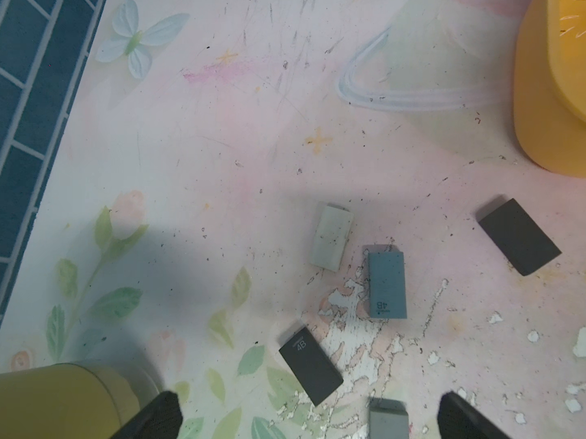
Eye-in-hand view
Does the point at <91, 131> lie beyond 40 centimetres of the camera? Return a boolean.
false

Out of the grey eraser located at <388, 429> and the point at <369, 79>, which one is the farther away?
the point at <369, 79>

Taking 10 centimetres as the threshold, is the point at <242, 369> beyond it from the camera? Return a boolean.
true

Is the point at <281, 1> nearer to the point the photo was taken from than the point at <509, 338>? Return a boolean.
false

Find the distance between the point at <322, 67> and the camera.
25.7 centimetres

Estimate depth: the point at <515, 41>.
21.3 centimetres

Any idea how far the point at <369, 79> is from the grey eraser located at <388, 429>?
25.2 centimetres

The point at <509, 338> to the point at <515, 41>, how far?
21.5 centimetres

